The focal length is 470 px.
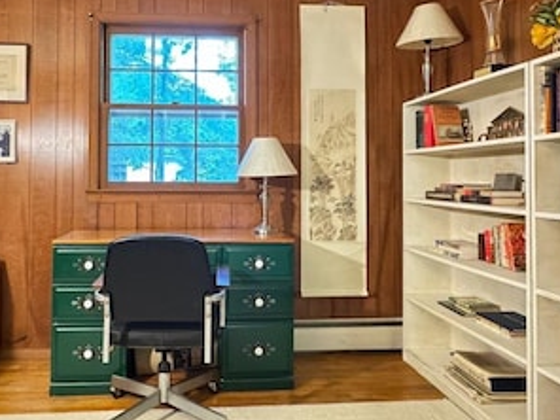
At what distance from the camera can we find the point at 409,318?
310cm

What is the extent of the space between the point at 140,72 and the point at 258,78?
31.6 inches

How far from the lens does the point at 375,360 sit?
10.5ft

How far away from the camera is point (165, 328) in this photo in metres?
2.08

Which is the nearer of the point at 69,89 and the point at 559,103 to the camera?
the point at 559,103

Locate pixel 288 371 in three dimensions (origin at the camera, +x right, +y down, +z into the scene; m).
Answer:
(0.02, 0.86, 2.71)

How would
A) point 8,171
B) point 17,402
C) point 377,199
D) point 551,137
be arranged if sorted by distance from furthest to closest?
1. point 377,199
2. point 8,171
3. point 17,402
4. point 551,137

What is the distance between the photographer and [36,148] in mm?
2847

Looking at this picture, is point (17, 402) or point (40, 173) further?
point (40, 173)

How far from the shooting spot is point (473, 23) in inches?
115

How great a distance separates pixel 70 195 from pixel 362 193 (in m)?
1.93

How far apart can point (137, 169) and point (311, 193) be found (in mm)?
1181

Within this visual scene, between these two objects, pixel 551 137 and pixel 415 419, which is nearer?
pixel 551 137

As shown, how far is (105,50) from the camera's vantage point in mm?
2964

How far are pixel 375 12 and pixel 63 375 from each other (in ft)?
9.72

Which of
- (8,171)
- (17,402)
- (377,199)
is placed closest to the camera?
(17,402)

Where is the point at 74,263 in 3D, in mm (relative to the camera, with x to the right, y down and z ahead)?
(-1092, 273, 2396)

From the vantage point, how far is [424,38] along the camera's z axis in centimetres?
278

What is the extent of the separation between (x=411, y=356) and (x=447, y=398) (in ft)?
1.30

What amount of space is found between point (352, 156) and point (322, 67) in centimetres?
64

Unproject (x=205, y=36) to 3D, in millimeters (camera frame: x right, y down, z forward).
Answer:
(-534, -1211, 3124)

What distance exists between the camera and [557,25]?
199 centimetres

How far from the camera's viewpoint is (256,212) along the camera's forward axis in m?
3.15
